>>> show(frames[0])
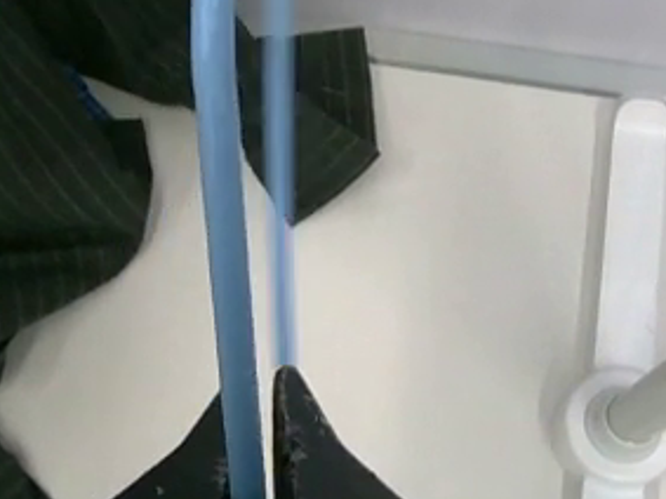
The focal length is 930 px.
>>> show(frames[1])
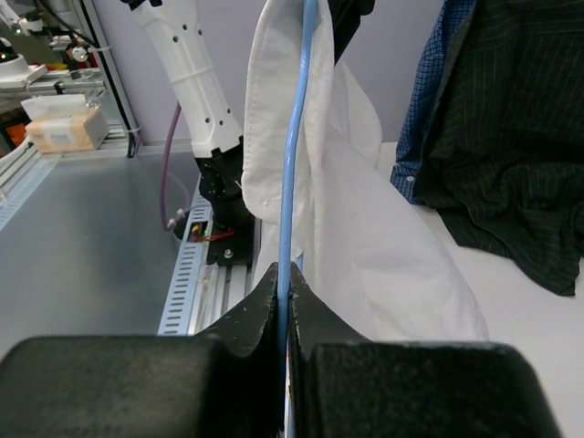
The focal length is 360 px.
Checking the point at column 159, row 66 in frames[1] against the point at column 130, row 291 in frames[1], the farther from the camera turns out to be the point at column 159, row 66 in frames[1].
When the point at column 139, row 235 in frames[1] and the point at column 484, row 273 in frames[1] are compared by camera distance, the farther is the point at column 139, row 235 in frames[1].
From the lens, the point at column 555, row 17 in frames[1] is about 0.42 m away.
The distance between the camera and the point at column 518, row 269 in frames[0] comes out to 0.51 m.
